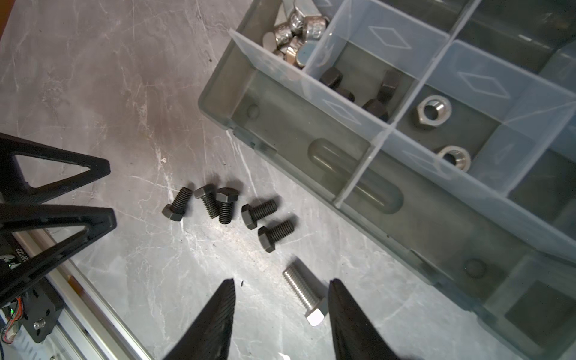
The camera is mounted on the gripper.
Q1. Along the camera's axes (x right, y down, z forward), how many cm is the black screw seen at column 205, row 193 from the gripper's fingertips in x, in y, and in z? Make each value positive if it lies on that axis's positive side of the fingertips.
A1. (-7.9, -3.2, 11.7)

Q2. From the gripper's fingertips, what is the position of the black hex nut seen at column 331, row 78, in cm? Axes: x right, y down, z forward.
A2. (4.5, -13.0, 8.4)

